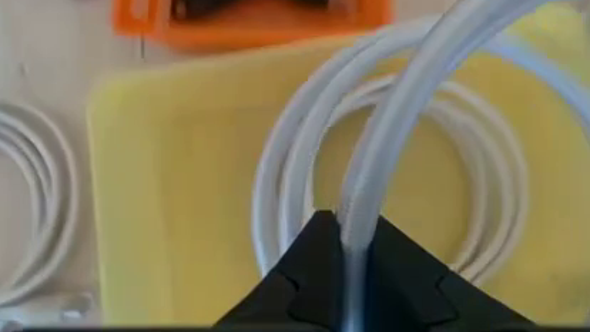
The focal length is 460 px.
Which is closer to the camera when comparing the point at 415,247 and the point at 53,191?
the point at 415,247

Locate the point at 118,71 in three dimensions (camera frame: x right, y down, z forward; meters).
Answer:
(-0.118, -0.063, 0.311)

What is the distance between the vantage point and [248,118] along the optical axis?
0.968ft

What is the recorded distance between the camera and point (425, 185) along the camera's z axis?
0.913 ft

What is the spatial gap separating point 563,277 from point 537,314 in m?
0.026

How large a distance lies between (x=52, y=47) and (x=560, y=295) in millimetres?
361

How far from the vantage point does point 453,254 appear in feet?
0.896

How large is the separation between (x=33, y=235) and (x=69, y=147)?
62mm

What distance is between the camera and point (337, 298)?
0.069m

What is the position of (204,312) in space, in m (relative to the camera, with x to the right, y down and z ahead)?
(-0.055, 0.090, 0.288)

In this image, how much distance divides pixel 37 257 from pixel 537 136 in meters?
0.322

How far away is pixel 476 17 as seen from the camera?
0.279 ft

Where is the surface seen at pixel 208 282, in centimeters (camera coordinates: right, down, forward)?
(-5.3, 7.2, 28.9)

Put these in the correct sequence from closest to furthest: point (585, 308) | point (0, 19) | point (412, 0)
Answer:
point (585, 308)
point (412, 0)
point (0, 19)

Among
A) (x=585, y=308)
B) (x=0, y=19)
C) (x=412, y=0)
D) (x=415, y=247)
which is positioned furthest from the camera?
(x=0, y=19)

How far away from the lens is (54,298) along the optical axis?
299 millimetres

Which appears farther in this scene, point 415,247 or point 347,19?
point 347,19

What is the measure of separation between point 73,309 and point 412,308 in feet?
0.948

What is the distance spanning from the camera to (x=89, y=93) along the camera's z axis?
312 mm

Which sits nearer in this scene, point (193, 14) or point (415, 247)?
point (415, 247)

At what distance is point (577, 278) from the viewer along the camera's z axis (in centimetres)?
26.4

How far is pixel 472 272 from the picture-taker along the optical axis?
0.861ft

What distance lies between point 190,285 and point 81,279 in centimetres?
7.3
